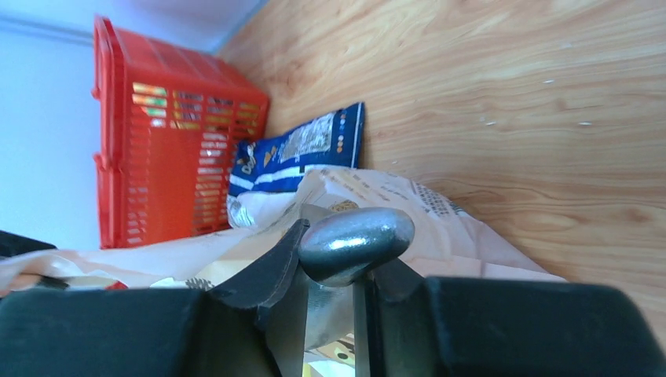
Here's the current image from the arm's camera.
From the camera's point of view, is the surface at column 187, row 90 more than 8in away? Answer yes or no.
Yes
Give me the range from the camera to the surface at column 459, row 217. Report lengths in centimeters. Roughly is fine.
Looks like 26cm.
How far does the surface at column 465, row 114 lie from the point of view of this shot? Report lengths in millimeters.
Somewhere near 288mm.
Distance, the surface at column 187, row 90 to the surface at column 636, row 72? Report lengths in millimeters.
approx 487mm
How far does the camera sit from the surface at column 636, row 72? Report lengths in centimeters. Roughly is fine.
Somewhere near 20cm.
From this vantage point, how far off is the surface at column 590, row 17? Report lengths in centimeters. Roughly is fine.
I'd estimate 21cm.
